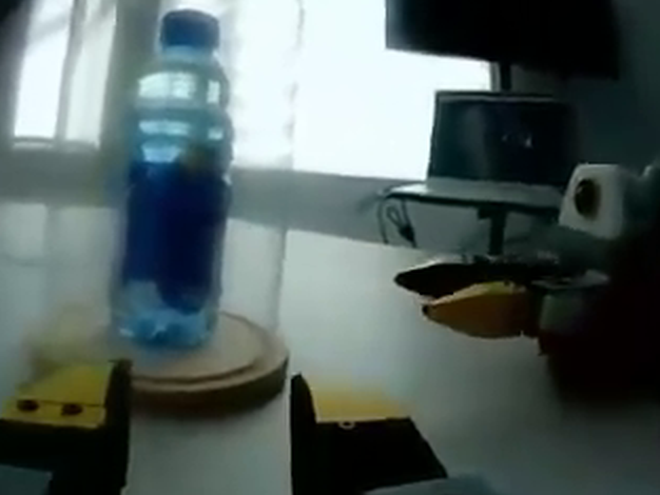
Seen from the camera, the spot at (197, 295) lies at a depth of 0.260 metres.
The camera is separated from the spot at (443, 462) by 0.201 metres.
Along the camera's viewing axis, the spot at (445, 135) is 1.104 metres out.
